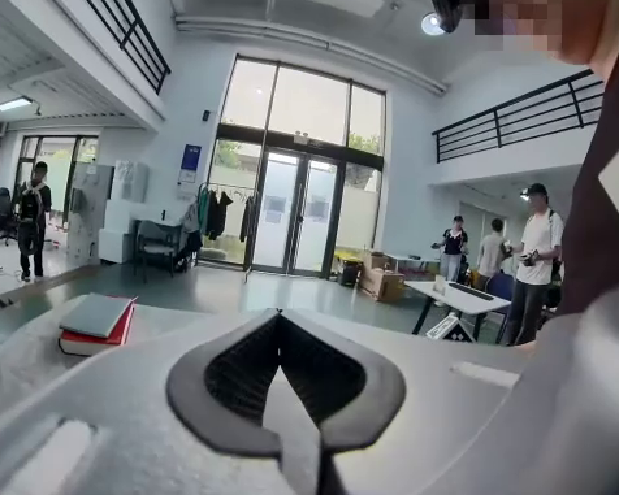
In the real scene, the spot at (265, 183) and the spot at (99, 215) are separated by 2.91 meters, point to point.
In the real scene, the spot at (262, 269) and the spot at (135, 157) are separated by 3.09 meters, point to point.
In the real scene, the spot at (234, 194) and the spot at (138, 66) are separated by 2.64 meters, point to point.
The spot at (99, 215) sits 1.98 meters from the camera.
